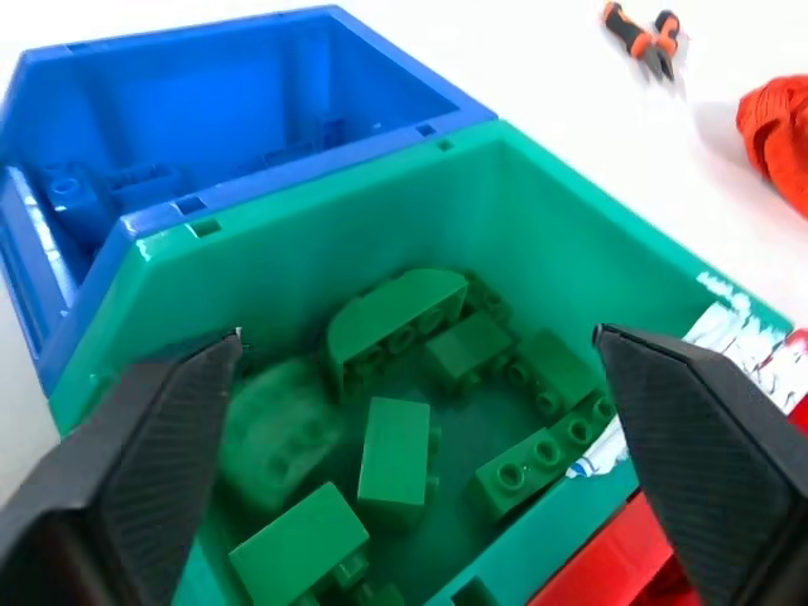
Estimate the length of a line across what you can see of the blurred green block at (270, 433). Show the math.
True size ≈ 4.7 cm
Edges: (227, 483), (321, 377)
Size in the image = √((321 − 227)² + (483 − 377)²) = 142 px
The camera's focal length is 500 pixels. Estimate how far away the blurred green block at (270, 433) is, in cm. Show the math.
Depth = focal length × true size / size in the image = 500 × 4.7 / 142 = 16.5 cm
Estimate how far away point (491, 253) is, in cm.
22.5
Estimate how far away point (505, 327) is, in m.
0.218
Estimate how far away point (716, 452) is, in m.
0.065
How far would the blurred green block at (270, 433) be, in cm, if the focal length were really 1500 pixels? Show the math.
Depth = focal length × true size / size in the image = 1500 × 4.7 / 142 = 49.6 cm
